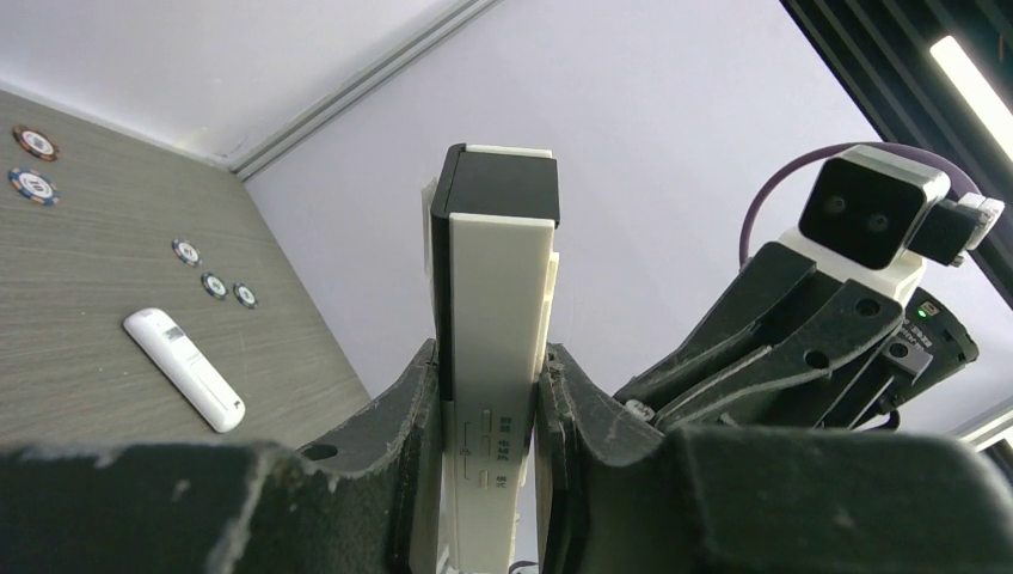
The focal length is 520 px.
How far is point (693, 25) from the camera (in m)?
0.857
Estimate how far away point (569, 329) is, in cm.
86.2
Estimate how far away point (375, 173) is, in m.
0.906
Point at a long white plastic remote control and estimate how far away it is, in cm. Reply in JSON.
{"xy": [149, 325], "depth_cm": 48.7}
